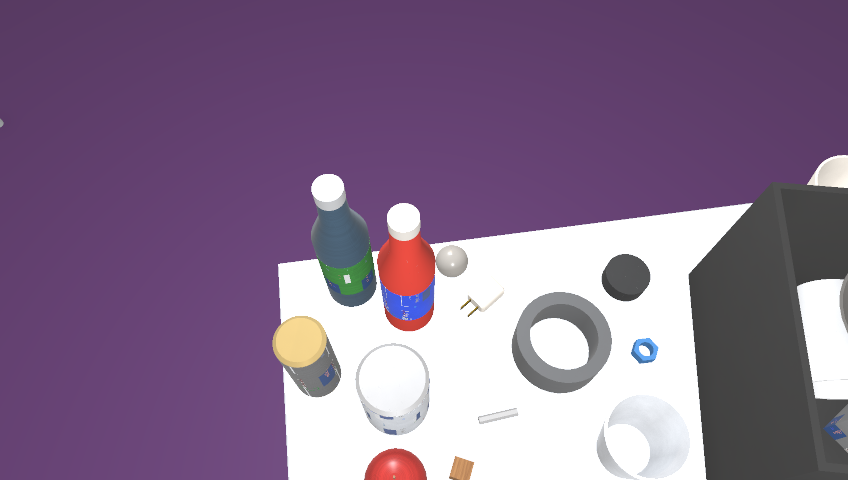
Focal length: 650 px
Estimate the camera's range to the spot at pixel 694,343. Use centimetres. Just the number.
Answer:
77.5
For this image, determine the depth of the ball at 451,261. Use centimetres. Just the number.
Answer:
78.1
Guess how far the bottle at 342,244 is from the lens. Use centimetres. Just the number.
Answer:
65.9
distance from camera to the spot at pixel 425,378? Use centimetres. Just the number.
Answer:
64.6
Say whether the spot at pixel 642,419 sits closer to the lens than the spot at pixel 271,390 does. Answer yes or no.
Answer:
yes
how far the spot at pixel 615,430 from the ball at 451,261
Use centimetres. Just the number.
Answer:
26.4
